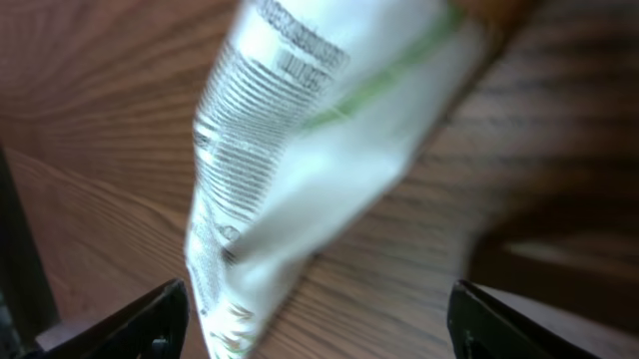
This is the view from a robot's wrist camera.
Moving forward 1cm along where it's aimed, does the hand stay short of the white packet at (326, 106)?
yes

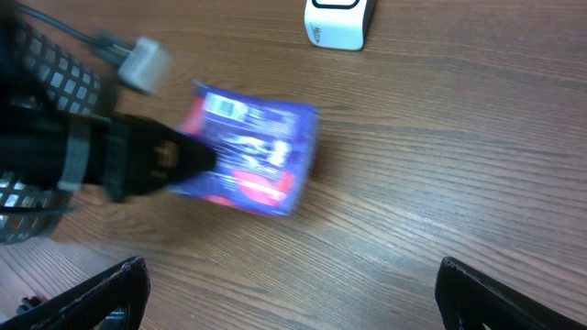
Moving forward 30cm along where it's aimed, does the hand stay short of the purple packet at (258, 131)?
no

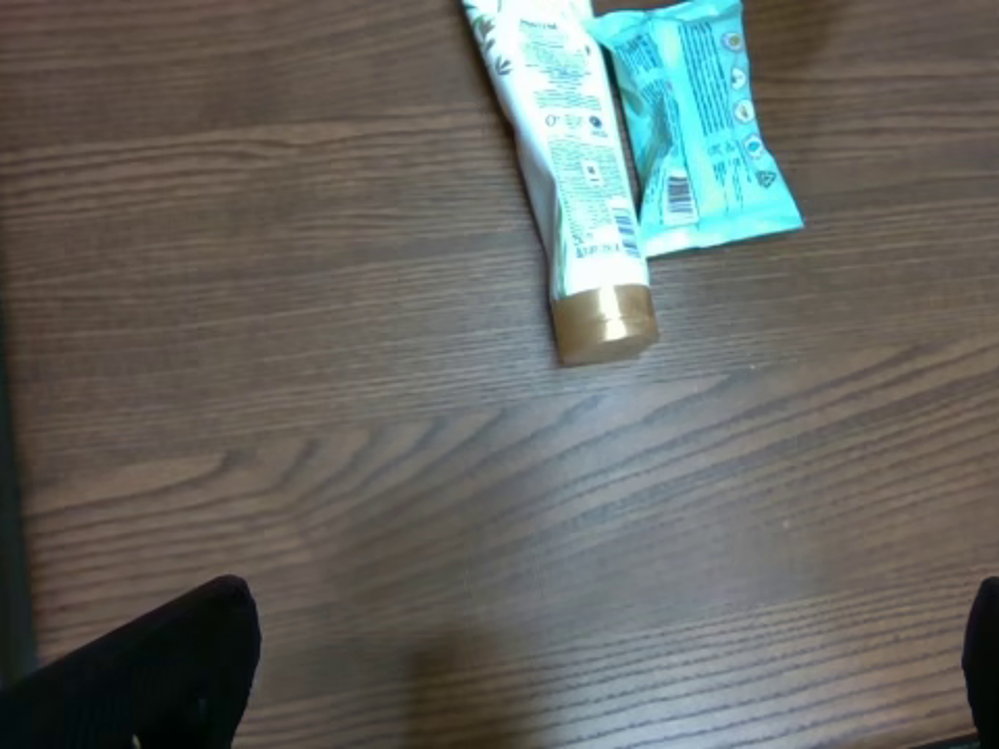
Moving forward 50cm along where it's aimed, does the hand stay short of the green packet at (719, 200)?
no

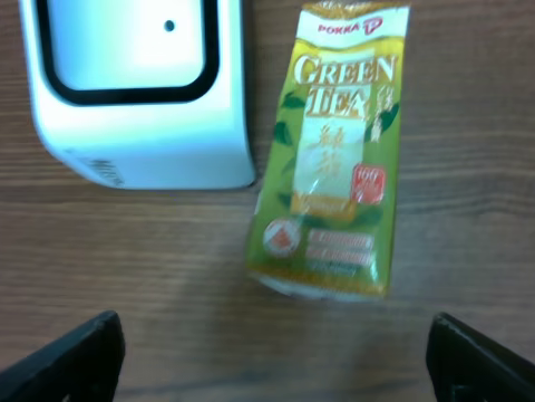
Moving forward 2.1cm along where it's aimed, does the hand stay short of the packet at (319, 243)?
yes

